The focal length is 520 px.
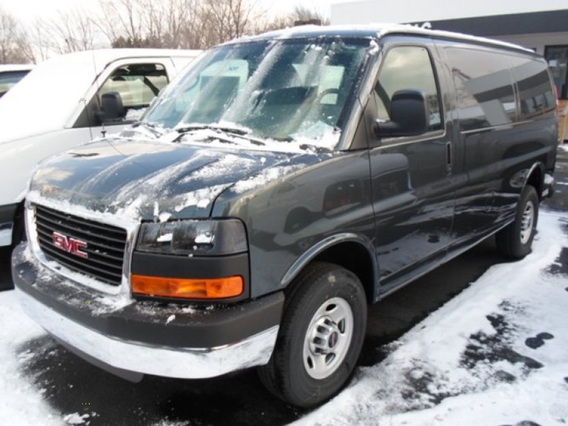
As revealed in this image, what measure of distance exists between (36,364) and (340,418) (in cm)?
210

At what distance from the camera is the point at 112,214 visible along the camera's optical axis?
252 centimetres

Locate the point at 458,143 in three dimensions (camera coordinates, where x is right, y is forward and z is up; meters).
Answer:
(1.34, 3.95, 0.53)

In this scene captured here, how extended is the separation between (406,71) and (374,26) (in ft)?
1.21

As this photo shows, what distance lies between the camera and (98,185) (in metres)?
2.73

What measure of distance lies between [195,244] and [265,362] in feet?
2.43

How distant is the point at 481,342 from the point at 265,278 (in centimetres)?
204

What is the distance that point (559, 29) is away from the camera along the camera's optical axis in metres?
17.4

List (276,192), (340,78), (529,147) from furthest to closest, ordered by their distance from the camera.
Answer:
1. (529,147)
2. (340,78)
3. (276,192)

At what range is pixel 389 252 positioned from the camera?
3.34 m

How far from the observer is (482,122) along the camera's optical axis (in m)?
4.32

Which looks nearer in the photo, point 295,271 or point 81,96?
point 295,271

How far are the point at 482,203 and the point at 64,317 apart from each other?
3410mm

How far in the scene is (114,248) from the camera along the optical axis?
2.56 meters

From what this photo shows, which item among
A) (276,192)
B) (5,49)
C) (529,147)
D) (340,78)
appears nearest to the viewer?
(276,192)

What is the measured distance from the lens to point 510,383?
316cm

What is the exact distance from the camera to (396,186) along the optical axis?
3.31 meters

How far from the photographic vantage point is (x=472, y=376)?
3266mm

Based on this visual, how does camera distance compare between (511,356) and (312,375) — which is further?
(511,356)

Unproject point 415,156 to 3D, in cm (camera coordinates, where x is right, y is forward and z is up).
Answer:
(89, 347, 38)

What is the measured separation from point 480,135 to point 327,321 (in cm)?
226

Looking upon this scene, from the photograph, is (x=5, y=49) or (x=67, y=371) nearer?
(x=67, y=371)

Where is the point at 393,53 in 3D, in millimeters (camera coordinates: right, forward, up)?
(719, 3404, 1049)
